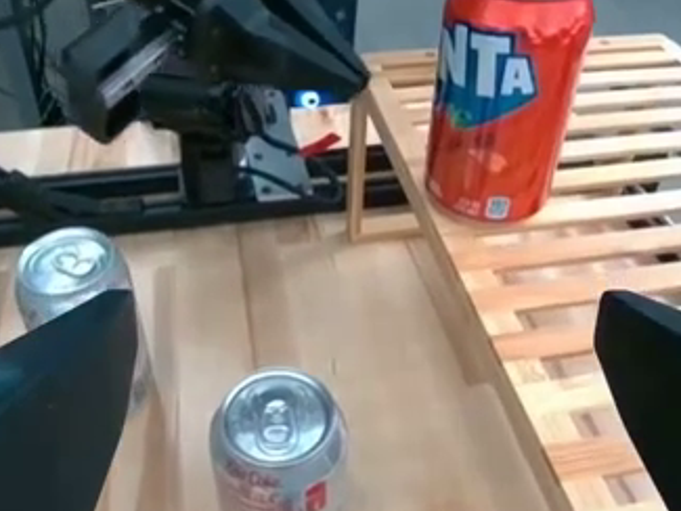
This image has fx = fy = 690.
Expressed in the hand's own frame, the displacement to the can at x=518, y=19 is 72 mm right, 30 mm up and 204 mm forward.
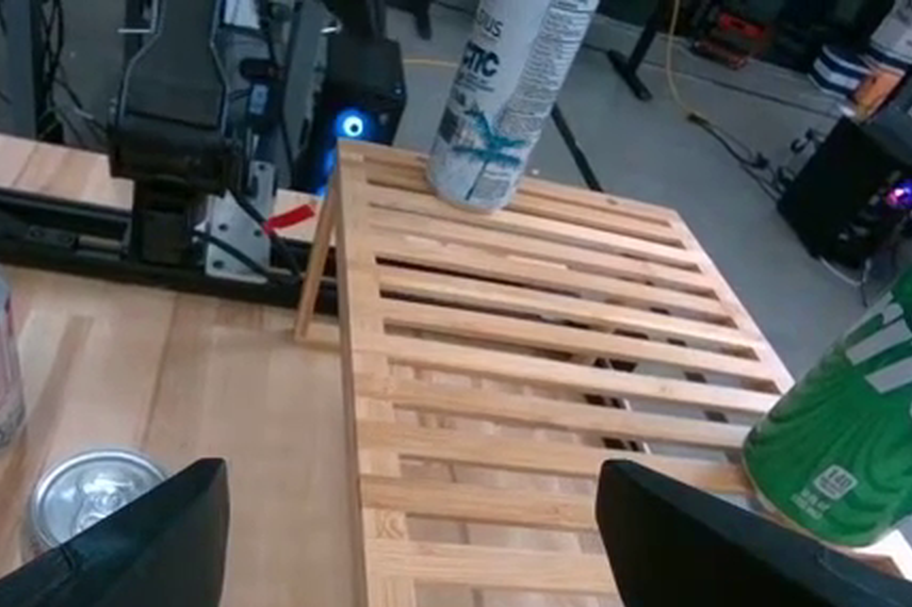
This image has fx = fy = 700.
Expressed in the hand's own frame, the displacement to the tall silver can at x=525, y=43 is 68 mm right, 91 mm up and 288 mm forward.
